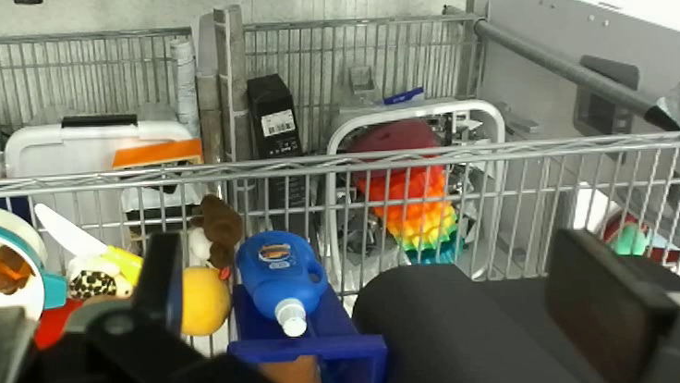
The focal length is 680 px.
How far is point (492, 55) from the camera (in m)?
1.204
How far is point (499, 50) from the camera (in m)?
1.179
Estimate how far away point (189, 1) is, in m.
1.258
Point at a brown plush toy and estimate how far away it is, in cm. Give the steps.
Position in the image: (217, 232)
Edge pixels: (203, 263), (226, 205)
Apparent size = √((226 - 203)² + (263 - 205)²) = 62 px
Actual size ≈ 5.8 cm
Depth = focal length × actual size / apparent size = 680 × 5.8 / 62 = 63.6 cm
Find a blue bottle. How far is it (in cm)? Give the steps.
Position in the image: (283, 276)
Edge pixels: (251, 298), (318, 263)
Apparent size = √((318 - 251)² + (298 - 263)²) = 76 px
Actual size ≈ 7.0 cm
Depth = focal length × actual size / apparent size = 680 × 7.0 / 76 = 62.6 cm
